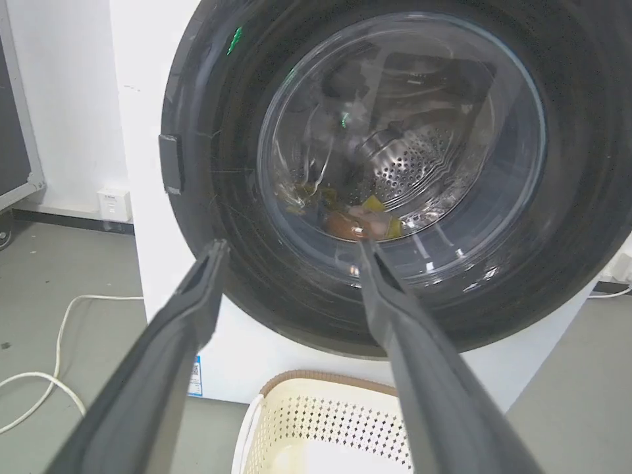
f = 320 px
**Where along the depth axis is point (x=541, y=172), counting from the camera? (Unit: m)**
It's 0.347 m away.

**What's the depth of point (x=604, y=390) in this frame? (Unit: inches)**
The camera is 29.6 in from point (x=604, y=390).

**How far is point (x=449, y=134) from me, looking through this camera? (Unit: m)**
0.382 m, roughly.

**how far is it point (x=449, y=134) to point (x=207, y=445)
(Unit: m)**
0.600 m

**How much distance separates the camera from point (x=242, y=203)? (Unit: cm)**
That's 36.9 cm.

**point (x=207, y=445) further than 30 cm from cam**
yes

